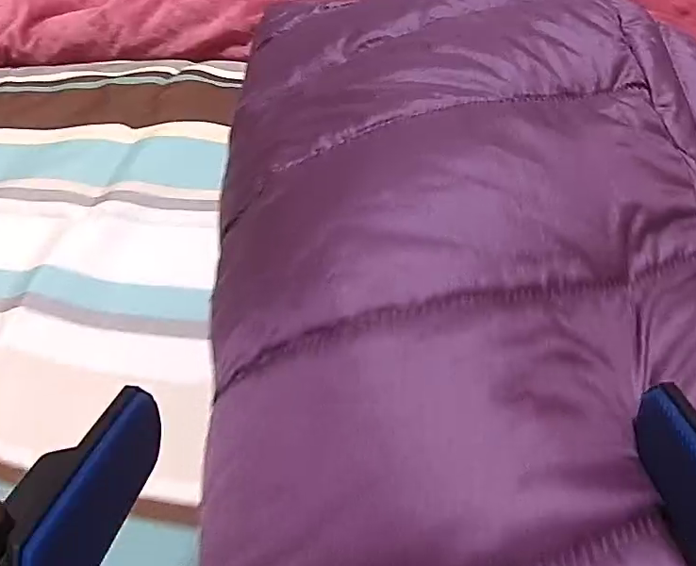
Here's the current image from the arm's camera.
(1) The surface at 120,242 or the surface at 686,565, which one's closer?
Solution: surface at 686,565
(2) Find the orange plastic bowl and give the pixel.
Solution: no orange plastic bowl in this image
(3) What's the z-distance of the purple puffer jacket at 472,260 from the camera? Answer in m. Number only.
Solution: 0.121
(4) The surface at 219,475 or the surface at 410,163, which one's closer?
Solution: surface at 219,475
